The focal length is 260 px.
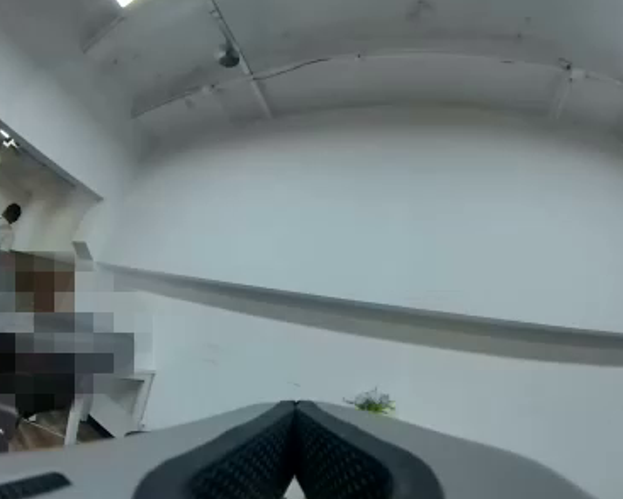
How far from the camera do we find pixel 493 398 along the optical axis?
997 mm

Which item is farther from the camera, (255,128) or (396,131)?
(255,128)

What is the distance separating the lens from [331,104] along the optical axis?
208.1 centimetres

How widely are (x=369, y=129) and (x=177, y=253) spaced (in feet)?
5.716

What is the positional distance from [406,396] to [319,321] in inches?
24.73

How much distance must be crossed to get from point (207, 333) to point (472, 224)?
1788 mm

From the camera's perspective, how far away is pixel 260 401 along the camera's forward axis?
1.313 m

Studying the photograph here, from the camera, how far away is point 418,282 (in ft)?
4.062

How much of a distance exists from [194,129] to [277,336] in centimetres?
248.4

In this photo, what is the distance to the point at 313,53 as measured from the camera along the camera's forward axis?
67.96 inches

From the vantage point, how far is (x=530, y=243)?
1.147 m

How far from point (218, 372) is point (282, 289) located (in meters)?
0.711

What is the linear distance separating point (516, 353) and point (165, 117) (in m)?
3.689

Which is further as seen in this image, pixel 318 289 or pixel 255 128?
pixel 255 128

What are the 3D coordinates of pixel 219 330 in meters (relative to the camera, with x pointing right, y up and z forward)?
(-0.622, -0.538, 1.613)

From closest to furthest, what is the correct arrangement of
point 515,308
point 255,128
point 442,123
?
1. point 515,308
2. point 442,123
3. point 255,128

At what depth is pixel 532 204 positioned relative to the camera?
1236 millimetres

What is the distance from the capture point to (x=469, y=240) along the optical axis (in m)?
1.261

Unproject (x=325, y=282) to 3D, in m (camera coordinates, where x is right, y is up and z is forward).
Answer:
(0.075, -0.179, 1.387)

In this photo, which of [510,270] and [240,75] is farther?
[240,75]

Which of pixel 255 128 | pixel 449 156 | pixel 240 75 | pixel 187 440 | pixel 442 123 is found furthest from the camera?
pixel 255 128

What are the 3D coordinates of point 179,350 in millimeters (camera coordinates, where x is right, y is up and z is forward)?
(-963, -717, 1632)

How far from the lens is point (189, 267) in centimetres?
175.6
